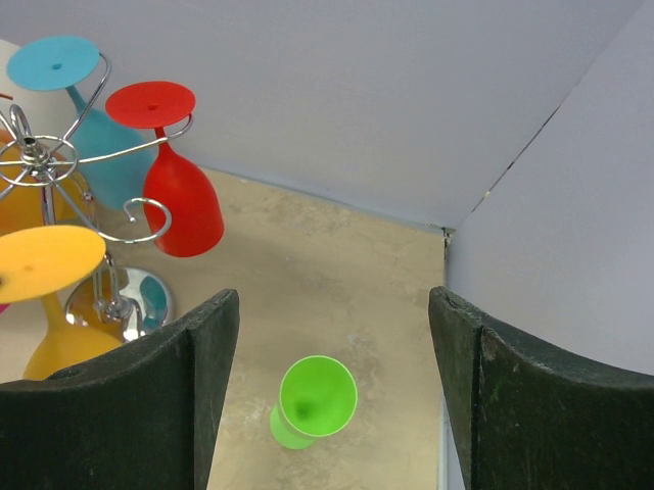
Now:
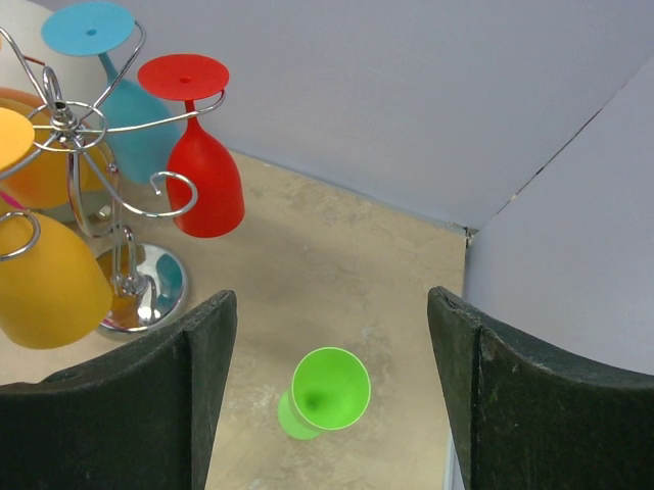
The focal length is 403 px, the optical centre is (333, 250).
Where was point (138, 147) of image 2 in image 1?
[112, 174]
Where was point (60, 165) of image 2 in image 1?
[34, 199]
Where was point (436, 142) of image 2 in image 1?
[407, 147]
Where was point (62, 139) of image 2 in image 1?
[34, 173]
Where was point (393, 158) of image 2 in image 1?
[367, 166]
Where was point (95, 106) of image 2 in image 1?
[65, 138]
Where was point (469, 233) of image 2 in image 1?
[447, 233]
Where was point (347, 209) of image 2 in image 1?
[326, 218]
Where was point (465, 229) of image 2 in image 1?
[443, 229]
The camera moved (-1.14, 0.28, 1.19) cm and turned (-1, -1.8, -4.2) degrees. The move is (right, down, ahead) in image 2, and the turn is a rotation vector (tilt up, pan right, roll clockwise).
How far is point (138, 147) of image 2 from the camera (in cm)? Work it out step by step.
Match in image 1: (112, 174)
Lens distortion: small
Without the rotation = (112, 174) rotated by (1, 1.8, 4.2) degrees = (134, 153)
Shift in y = 153 - 147 = 6 px, too small to triangulate
Depth by eye ~ 42.5 cm
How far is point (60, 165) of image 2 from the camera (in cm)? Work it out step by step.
Match in image 1: (34, 199)
Lens distortion: small
Without the rotation = (34, 199) rotated by (1, 1.8, 4.2) degrees = (57, 172)
Shift in y = 172 - 165 = 7 px, too small to triangulate
Depth by eye ~ 40.7 cm
